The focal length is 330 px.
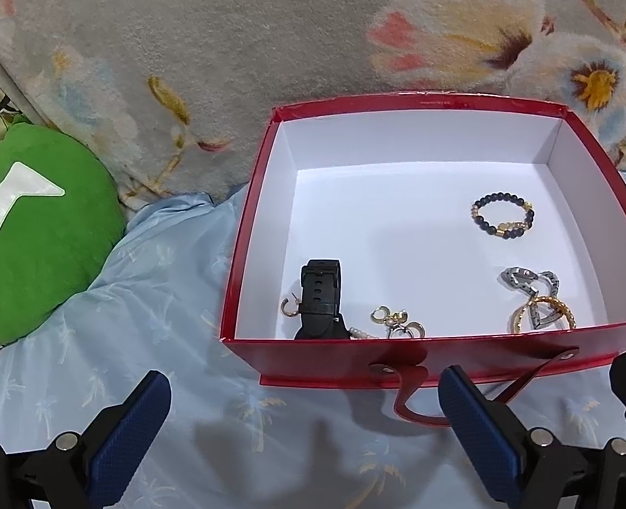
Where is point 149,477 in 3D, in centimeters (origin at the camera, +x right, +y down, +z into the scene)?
(-12.9, 17.4, 19.1)

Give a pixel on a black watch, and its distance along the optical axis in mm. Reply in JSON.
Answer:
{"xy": [321, 295], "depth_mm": 230}

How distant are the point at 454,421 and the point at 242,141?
351 mm

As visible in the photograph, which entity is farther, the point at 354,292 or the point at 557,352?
the point at 354,292

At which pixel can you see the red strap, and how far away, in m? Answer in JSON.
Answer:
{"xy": [404, 386], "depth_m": 0.174}

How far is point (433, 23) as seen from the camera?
0.23m

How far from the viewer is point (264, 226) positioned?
26.7 cm

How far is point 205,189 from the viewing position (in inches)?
16.71

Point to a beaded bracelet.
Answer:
(502, 217)

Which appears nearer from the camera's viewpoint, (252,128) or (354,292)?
(354,292)

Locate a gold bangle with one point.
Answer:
(561,309)

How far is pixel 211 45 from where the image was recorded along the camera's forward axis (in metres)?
0.26

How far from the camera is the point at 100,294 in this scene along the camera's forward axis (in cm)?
35.0

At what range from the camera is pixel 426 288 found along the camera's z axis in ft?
0.88

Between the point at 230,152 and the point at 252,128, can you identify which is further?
the point at 230,152

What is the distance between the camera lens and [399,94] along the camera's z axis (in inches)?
11.34

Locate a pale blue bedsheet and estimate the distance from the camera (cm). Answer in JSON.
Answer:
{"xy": [98, 354], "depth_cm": 28.3}

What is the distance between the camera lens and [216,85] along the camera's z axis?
299mm

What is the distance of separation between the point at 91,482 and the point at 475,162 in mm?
410

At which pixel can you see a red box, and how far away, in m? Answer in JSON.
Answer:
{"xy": [440, 351], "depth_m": 0.167}

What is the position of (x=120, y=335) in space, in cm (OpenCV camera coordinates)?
(-20.2, 8.3, 29.5)

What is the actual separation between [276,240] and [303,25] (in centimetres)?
20.4

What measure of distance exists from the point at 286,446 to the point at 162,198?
0.38m
